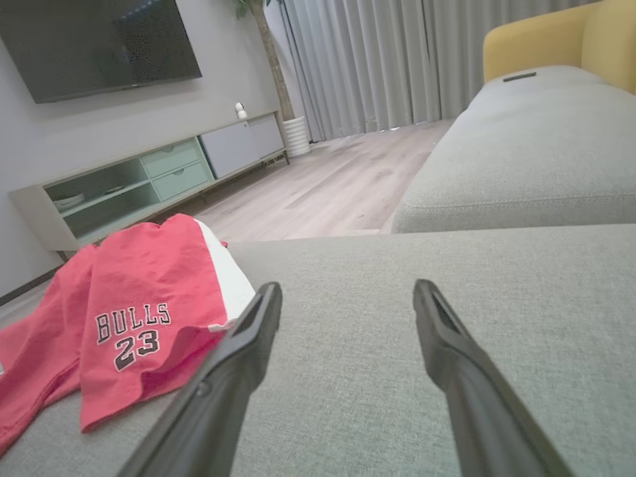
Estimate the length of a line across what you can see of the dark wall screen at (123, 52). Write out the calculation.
Actual size: about 119.6 cm
Endpoints: (8, 52), (193, 52)
Size in the image = 193 - 8 = 185 px
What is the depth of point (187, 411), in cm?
6.5
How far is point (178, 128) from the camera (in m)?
2.53
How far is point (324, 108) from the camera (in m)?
3.87
